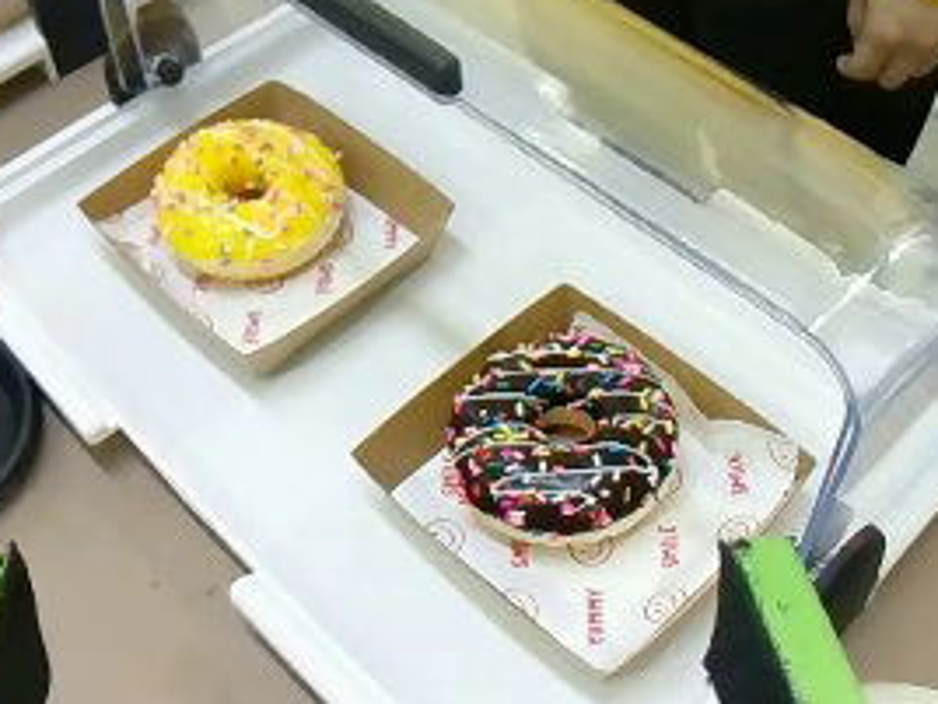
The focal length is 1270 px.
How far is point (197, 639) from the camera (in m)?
0.480
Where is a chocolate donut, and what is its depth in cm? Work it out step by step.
Pixel: (561, 429)
Opposite edges: (459, 474), (671, 400)
Size in pixels = sqrt((671 - 459)^2 + (474 - 400)^2) = 225 px
Physical size: about 9.0 cm
Depth = focal length * physical size / size in pixels = 1270 * 9.0 / 225 = 50.8 cm
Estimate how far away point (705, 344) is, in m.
0.561
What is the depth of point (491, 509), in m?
0.483
